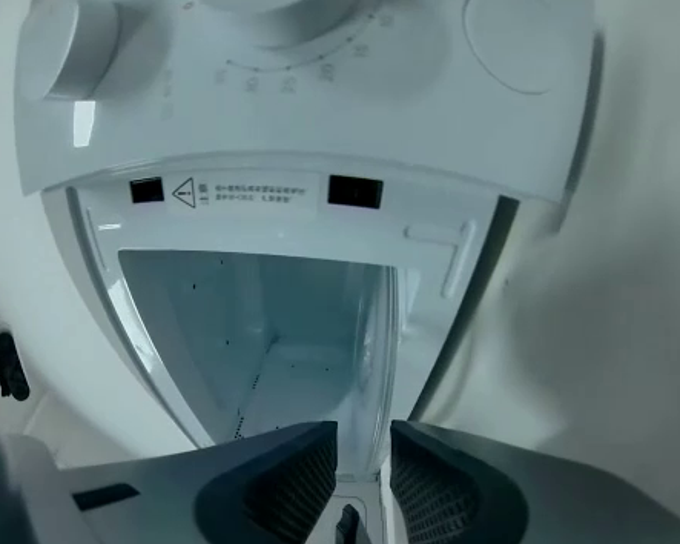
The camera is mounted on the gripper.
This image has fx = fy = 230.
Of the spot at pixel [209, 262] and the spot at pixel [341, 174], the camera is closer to the spot at pixel [341, 174].
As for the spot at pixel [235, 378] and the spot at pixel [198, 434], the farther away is the spot at pixel [235, 378].
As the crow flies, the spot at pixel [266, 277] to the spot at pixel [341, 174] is 36 centimetres.
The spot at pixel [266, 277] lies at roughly 42 centimetres from the camera.
